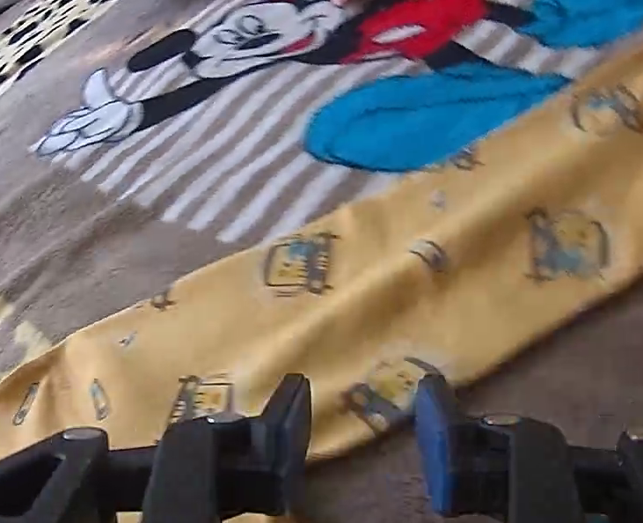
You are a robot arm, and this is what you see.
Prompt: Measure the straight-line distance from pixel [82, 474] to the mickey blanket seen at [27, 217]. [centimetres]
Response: About 30.2 centimetres apart.

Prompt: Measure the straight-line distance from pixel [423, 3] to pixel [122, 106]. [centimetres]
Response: About 20.2 centimetres apart.

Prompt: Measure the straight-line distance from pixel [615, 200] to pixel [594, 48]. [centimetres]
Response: About 10.7 centimetres apart.

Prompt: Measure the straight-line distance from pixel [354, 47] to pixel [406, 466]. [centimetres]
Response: About 25.6 centimetres apart.

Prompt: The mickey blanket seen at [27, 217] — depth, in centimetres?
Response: Roughly 34.9 centimetres.

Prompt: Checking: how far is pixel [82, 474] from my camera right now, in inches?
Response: Estimated at 3.3 inches.

